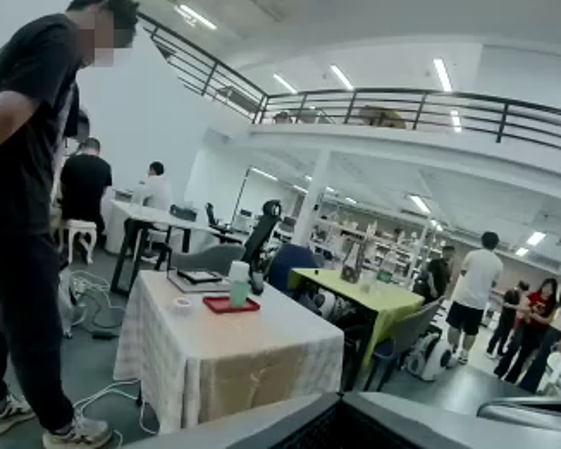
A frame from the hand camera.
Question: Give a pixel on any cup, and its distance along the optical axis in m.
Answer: [238, 284], 0.9 m

